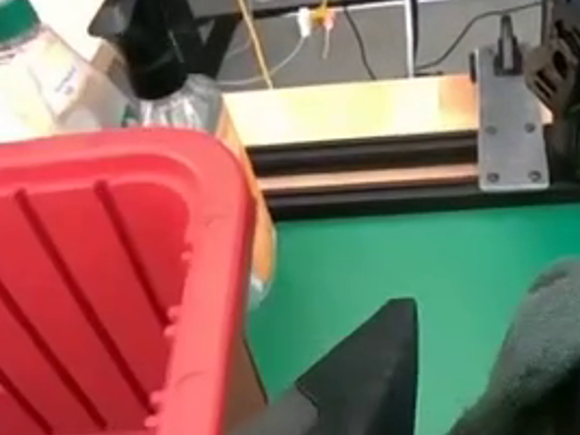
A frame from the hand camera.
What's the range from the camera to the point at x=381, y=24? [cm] I'd estimate 225.3 cm.
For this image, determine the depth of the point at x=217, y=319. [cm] Maybe 22.8 cm.
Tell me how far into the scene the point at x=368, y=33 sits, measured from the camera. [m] Around 2.236 m.
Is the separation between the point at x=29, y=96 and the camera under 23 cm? no
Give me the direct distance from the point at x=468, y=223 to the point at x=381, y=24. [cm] Looks like 187.0 cm.
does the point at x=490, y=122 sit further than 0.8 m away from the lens no
